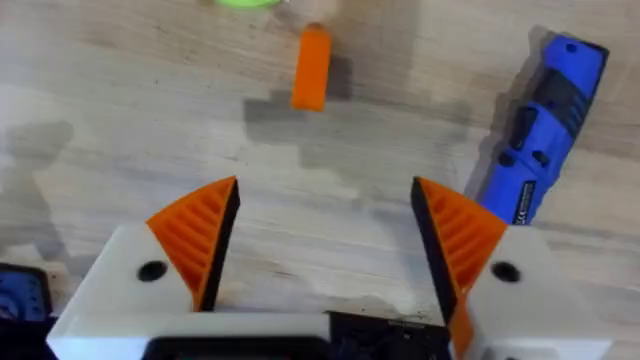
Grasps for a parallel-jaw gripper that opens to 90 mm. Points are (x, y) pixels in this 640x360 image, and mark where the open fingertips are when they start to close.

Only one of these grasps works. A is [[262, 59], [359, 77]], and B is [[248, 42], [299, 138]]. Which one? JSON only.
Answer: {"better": "A", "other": "slips"}

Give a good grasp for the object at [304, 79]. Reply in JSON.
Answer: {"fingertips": [[280, 61], [343, 72]]}

